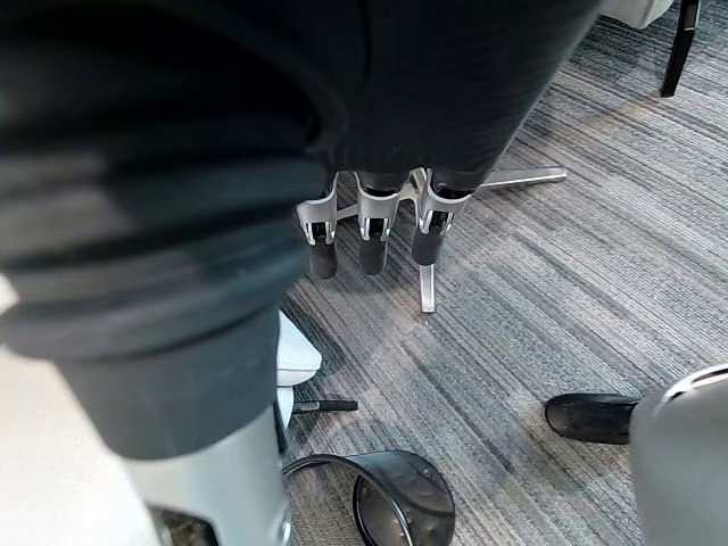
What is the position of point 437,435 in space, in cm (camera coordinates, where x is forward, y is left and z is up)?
(61.5, -15.0, -26.5)

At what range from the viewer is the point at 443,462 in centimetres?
60.0

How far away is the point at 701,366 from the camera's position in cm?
48.1

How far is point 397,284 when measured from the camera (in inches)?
28.20

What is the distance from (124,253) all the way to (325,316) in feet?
2.454

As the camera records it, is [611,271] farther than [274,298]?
Yes

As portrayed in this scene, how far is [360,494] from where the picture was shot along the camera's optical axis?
1.985 feet

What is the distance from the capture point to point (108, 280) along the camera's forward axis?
0.151 ft

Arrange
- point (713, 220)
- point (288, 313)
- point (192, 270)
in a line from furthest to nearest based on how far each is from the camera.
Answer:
point (288, 313)
point (713, 220)
point (192, 270)

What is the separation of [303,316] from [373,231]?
0.684 metres

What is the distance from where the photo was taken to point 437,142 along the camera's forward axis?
0.225 ft

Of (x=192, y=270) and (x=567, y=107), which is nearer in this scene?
(x=192, y=270)

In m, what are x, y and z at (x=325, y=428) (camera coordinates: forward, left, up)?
(0.726, 0.058, -0.298)

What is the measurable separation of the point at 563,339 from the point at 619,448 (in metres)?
0.170

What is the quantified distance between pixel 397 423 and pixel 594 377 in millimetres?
336

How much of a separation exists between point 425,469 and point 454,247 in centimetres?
40.1

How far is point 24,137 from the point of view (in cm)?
3.7

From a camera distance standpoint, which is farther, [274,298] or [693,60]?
[693,60]

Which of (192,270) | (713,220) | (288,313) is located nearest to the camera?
(192,270)

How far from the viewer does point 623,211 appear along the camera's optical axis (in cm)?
57.4

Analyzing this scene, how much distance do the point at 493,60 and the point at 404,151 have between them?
0.071 ft

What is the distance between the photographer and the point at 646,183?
0.571 m

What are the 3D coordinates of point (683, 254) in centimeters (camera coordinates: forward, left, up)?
(52.5, -50.9, 5.1)
